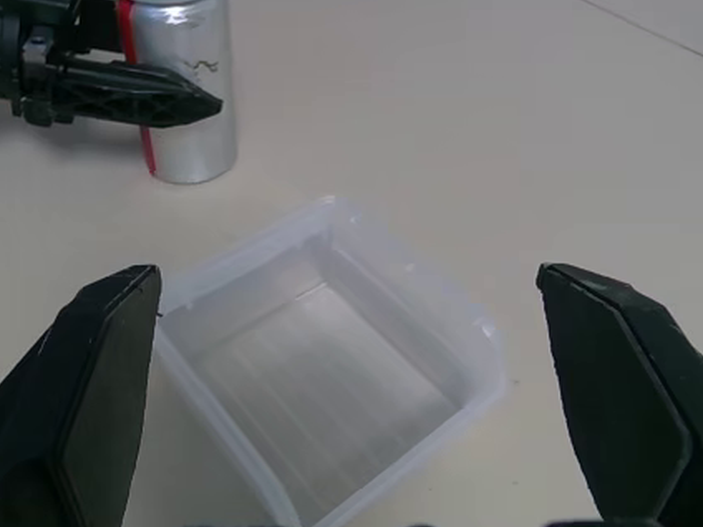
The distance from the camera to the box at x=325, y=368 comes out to 287 mm.
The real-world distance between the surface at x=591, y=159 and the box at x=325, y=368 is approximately 214 mm.
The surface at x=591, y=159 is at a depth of 393 mm.
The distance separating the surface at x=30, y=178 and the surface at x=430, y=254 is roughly 230 mm.
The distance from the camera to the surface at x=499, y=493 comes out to 252 mm.
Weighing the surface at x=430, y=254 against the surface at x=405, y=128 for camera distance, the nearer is the surface at x=430, y=254.
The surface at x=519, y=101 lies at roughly 433 mm from the camera.
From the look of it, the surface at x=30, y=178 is 360 mm from the camera.
